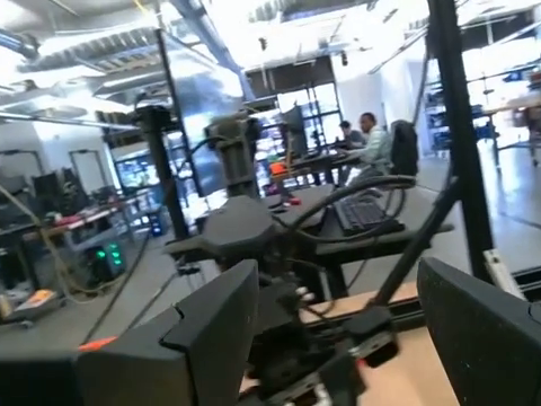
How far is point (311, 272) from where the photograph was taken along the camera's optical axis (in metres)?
0.981

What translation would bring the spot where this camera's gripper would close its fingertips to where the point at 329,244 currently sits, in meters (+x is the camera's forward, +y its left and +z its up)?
(0.844, -0.137, -0.088)

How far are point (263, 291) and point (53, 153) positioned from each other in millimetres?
5924

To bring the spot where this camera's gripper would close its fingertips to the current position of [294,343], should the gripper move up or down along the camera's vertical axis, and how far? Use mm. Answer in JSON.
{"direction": "down", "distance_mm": 89}

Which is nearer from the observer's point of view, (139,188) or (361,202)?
(361,202)

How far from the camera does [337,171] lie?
3.376 metres

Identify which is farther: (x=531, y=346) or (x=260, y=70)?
(x=260, y=70)

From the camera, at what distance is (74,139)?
17.894 feet

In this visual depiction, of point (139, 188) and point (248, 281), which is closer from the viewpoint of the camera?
point (248, 281)

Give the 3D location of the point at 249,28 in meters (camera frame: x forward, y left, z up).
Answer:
(4.227, 0.232, 1.997)

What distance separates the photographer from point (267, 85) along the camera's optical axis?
5211 mm

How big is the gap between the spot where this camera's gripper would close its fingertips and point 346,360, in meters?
0.185

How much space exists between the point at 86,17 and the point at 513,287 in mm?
4613

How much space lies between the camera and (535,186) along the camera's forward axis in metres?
3.698

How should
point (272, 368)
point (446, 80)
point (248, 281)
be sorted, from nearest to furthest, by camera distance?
1. point (248, 281)
2. point (272, 368)
3. point (446, 80)

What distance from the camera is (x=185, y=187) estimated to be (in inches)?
41.44

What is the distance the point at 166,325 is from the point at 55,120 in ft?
20.206

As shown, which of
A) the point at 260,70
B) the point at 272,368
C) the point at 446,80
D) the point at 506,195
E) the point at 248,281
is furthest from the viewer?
the point at 260,70

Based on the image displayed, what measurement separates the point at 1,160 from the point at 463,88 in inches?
229.24

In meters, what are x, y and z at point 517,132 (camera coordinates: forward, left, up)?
(4.413, -3.175, 0.906)

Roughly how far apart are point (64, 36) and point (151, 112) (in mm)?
3875

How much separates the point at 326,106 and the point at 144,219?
10.283 ft

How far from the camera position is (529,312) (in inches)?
2.59

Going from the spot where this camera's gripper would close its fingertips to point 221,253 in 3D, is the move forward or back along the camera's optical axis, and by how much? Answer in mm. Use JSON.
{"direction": "forward", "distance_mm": 189}

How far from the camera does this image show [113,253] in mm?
4750

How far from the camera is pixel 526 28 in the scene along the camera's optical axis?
4.500 m

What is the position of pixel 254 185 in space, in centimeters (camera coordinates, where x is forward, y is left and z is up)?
(45.9, 1.9, 2.2)
